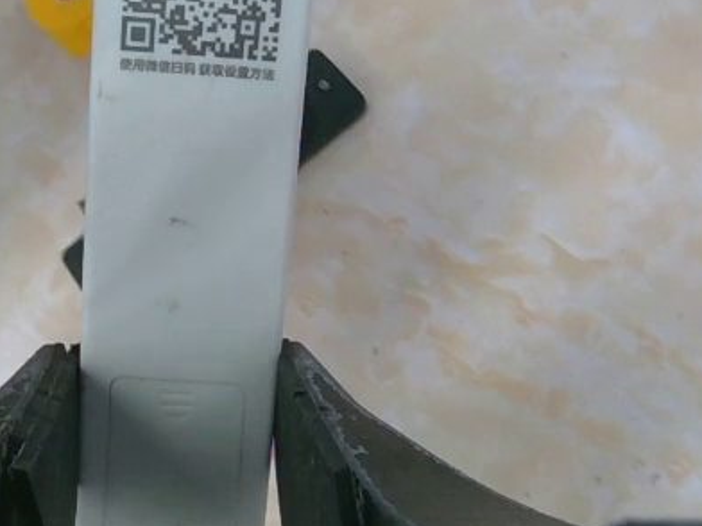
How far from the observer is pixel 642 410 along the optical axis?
317 mm

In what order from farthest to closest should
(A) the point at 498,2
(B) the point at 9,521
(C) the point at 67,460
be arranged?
(A) the point at 498,2 > (C) the point at 67,460 > (B) the point at 9,521

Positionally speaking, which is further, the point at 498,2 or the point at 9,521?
the point at 498,2

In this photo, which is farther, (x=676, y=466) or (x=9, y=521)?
(x=676, y=466)

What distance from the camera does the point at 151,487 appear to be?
133 millimetres

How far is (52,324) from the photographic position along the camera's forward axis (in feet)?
1.124

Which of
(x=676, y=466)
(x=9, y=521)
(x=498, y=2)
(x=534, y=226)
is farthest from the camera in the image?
(x=498, y=2)

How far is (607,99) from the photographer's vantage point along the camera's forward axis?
34.4 centimetres

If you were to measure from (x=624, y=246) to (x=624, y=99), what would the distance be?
0.062 metres

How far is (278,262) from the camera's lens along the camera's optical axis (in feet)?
0.425

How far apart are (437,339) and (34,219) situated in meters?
0.195

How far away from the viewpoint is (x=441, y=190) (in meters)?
0.341

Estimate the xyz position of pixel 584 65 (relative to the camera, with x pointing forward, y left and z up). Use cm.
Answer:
(34.8, -9.5, 8.3)

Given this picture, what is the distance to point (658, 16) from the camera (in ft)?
1.146

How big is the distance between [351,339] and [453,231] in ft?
0.202

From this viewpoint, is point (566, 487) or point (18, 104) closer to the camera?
point (566, 487)

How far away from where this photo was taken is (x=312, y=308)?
0.335 metres

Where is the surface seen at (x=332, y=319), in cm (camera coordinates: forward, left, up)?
(33.3, 0.9, -2.4)

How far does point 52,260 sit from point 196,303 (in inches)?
9.82

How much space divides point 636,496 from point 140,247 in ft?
0.813

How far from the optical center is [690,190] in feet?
1.092

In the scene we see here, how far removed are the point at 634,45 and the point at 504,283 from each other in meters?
0.114

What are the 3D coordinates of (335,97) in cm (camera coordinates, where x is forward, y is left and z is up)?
(34.0, 0.8, 7.2)
